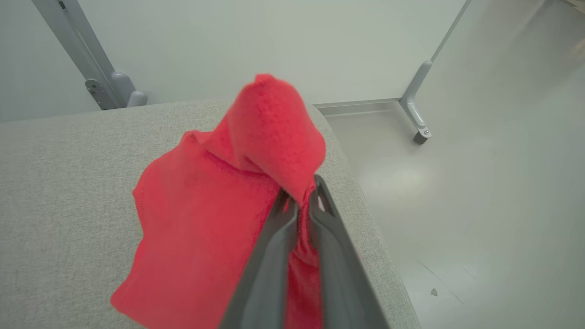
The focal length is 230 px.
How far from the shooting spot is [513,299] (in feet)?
1.869

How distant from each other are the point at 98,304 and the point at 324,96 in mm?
798

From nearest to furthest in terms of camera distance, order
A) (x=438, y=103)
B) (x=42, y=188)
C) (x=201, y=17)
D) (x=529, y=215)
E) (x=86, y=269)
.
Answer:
1. (x=86, y=269)
2. (x=42, y=188)
3. (x=201, y=17)
4. (x=529, y=215)
5. (x=438, y=103)

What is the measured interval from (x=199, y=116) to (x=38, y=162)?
213 millimetres

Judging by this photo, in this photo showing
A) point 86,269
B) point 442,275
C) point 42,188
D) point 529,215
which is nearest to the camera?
point 86,269

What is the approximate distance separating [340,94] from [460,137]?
0.568 meters

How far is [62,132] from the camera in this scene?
325mm

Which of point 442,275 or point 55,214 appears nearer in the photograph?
point 55,214

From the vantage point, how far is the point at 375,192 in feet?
2.603

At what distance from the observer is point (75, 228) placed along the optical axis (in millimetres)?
243

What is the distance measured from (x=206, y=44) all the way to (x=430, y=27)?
0.692m

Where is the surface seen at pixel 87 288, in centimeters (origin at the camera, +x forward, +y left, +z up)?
(21.5, 19.8, -11.9)

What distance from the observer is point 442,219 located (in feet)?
2.464

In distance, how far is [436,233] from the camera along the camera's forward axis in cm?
71.5

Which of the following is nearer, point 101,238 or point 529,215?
point 101,238

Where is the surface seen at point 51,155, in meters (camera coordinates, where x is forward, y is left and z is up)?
(0.293, 0.317, 0.012)

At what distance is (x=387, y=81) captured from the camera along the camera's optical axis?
0.874 metres

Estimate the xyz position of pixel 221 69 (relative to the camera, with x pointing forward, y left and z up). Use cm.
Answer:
(65.4, 20.1, 26.8)

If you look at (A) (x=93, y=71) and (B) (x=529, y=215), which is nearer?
(A) (x=93, y=71)

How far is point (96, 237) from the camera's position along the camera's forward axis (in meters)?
0.241

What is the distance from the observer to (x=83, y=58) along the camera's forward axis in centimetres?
53.2

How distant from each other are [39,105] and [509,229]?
4.679 feet

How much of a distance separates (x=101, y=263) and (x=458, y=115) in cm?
127.7
